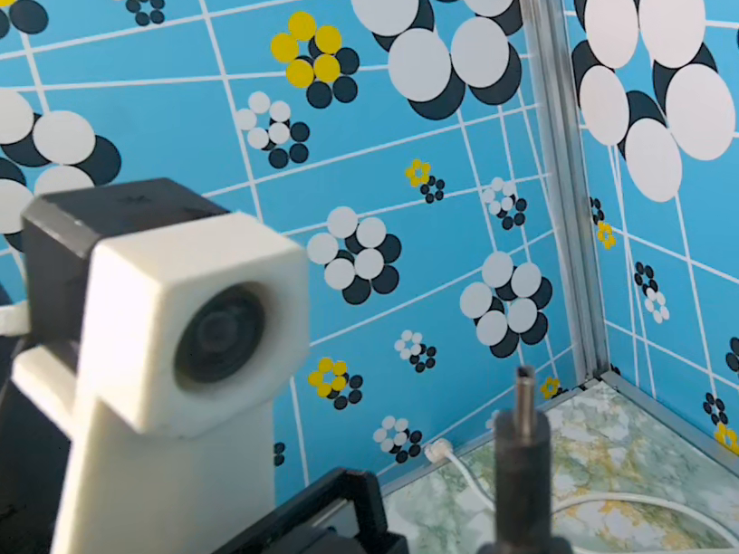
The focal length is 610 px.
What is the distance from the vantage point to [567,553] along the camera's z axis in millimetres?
87

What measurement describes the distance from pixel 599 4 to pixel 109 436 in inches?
26.43

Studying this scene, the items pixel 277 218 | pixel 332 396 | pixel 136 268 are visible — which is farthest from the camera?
pixel 332 396

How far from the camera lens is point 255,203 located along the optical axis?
2.289 ft

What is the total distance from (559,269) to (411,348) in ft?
0.757

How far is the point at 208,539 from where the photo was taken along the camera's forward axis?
152 mm

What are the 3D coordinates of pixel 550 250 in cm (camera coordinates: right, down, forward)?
(25.4, -3.6, 80.6)

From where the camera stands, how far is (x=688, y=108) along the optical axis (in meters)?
0.550

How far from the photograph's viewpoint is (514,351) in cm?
82.2

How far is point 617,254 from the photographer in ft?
2.411

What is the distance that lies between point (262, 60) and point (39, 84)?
0.199 meters

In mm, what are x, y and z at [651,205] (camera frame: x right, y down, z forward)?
(326, -77, 647)

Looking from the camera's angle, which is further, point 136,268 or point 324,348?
point 324,348

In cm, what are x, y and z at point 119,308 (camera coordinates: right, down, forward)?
(-3.9, 0.4, 11.1)

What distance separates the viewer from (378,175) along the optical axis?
0.722m

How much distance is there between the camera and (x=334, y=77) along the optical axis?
0.686 meters

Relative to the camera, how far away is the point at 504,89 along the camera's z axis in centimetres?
73.6

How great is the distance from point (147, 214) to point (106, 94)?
577 mm

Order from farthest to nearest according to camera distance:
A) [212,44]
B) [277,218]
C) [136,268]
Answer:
[277,218]
[212,44]
[136,268]

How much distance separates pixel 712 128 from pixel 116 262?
1.889ft

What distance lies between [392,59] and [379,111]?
5.8 cm

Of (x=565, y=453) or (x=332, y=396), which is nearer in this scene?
(x=565, y=453)

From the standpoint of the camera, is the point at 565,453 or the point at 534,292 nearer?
the point at 565,453
